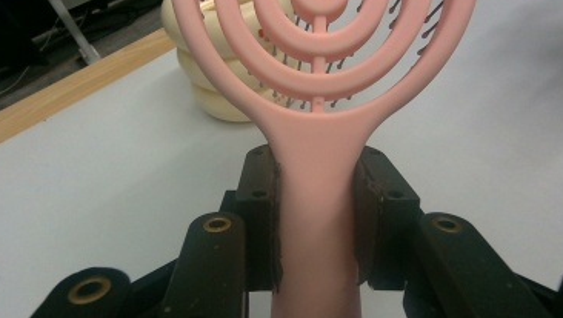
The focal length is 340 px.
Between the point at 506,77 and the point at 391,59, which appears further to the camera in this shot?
the point at 506,77

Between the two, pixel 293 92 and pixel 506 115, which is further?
pixel 506 115

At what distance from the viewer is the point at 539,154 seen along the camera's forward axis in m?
0.235

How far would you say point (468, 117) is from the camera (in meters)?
0.264

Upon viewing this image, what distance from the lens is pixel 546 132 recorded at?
0.803 feet

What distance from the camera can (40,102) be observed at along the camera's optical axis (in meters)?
0.390

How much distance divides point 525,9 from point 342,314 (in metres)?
0.401

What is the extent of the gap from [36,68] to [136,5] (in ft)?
1.984

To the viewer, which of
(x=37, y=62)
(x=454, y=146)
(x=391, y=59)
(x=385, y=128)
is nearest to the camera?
(x=391, y=59)

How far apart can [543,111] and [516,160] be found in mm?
59

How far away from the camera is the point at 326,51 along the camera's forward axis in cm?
7.6

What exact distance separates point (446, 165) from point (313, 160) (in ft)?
0.637

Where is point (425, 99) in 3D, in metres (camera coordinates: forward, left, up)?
(0.282, -0.122, 0.051)

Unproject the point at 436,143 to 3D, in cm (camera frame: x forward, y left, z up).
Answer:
(25.2, -11.7, 1.2)

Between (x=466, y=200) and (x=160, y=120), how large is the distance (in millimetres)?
259

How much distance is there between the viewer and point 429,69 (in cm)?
7.8

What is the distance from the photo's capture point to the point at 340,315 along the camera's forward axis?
84 mm

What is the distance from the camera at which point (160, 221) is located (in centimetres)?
24.1

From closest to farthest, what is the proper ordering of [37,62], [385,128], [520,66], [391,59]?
1. [391,59]
2. [385,128]
3. [520,66]
4. [37,62]

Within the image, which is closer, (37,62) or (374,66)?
(374,66)

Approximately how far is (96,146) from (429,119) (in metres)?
0.289

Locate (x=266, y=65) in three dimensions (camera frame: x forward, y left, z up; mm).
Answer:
(76, 3, 21)

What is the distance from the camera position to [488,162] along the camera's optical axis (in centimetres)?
23.6
